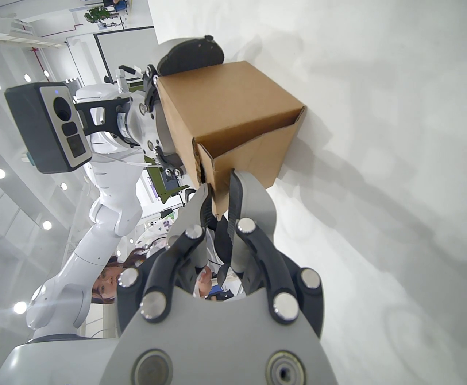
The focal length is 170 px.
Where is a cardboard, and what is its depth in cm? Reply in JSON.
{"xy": [229, 118], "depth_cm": 10.3}
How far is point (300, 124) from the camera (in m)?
0.120
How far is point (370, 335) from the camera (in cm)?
12.4
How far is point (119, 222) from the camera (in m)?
0.419
